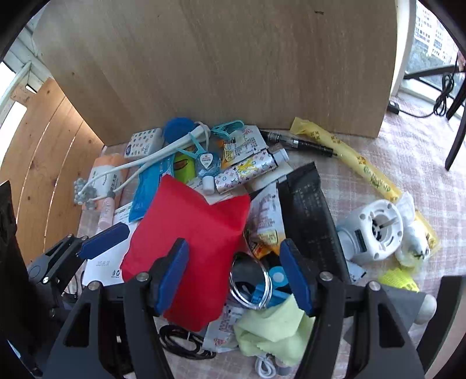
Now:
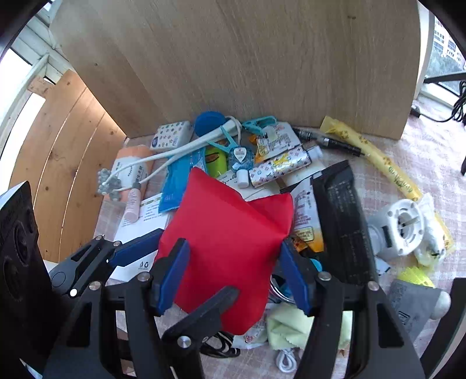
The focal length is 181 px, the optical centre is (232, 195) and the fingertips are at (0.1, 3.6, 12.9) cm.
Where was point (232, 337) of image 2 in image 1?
[202, 339]
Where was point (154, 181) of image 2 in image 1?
[128, 189]
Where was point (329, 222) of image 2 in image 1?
[294, 226]
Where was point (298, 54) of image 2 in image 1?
[263, 56]
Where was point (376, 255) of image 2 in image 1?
[350, 260]
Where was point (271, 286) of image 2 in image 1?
[231, 291]
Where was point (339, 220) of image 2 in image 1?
[304, 224]
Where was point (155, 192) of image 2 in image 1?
[129, 201]
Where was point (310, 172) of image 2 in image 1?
[276, 175]
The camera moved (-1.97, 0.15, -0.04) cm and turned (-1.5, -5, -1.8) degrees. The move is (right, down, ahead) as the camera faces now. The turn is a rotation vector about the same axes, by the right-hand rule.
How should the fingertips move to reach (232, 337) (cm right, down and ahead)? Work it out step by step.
Same point in image 1: (202, 339)
Lens distortion: too large to triangulate
Depth ≈ 14.2 cm
Right of the camera ≈ 0.0 cm
Down from the camera ≈ 14.5 cm
From the fingertips = (right, down, depth) − fingertips = (0.0, 14.5, 14.2) − (0.1, 3.6, 12.9) = (-0.1, 10.9, 1.3) cm
Between the fingers? no
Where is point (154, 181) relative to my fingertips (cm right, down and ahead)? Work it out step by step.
Same point in image 1: (128, 189)
Lens distortion: too large to triangulate
Depth ≈ 29.0 cm
Right of the camera ≈ -13.4 cm
Down from the camera ≈ -2.5 cm
From the fingertips = (right, down, depth) − fingertips = (-13.4, -2.5, 29.0) − (0.1, 3.6, 12.9) = (-13.5, -6.1, 16.1) cm
Between the fingers? no
